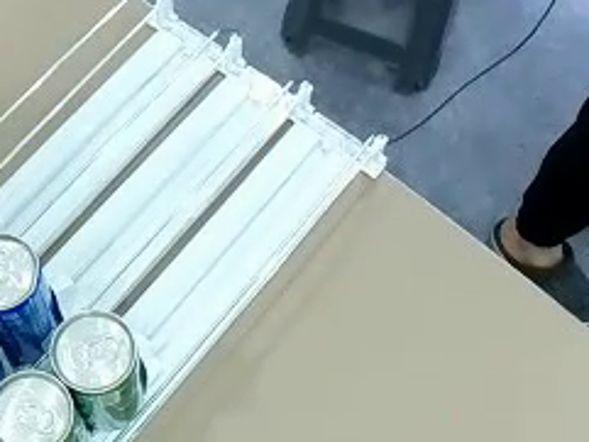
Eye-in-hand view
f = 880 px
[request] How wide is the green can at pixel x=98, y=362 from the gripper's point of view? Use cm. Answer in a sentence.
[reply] The width across the green can at pixel x=98, y=362 works out to 4.8 cm.
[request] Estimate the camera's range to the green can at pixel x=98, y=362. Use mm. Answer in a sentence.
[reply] Relative to the camera, the green can at pixel x=98, y=362 sits at a depth of 520 mm.
